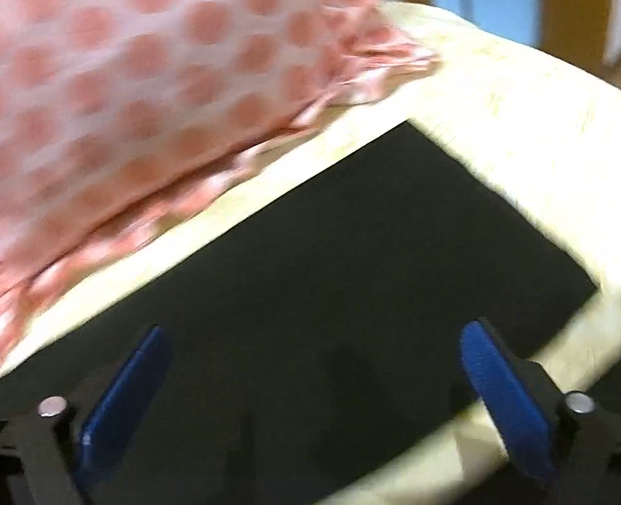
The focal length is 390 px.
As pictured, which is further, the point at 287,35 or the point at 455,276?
the point at 287,35

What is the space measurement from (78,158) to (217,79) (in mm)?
108

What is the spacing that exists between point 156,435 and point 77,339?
11.2cm

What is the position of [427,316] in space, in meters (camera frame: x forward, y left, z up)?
(0.187, -0.059, -0.033)

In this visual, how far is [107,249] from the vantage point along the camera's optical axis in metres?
0.28

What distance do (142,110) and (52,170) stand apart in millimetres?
78

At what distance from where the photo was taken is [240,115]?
0.819 ft

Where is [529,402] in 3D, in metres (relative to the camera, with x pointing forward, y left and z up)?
(0.073, -0.050, -0.036)

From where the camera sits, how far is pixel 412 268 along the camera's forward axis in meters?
0.20

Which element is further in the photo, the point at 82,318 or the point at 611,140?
the point at 82,318

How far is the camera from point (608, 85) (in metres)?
0.22

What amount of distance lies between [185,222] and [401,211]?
15.8cm

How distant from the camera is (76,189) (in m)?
0.23

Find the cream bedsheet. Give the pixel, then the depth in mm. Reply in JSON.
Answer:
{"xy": [596, 161], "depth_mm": 197}

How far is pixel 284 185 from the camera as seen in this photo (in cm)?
26.6

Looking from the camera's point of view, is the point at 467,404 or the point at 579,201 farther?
the point at 579,201

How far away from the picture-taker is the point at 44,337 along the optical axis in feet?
0.85

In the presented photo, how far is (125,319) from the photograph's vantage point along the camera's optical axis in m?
0.24
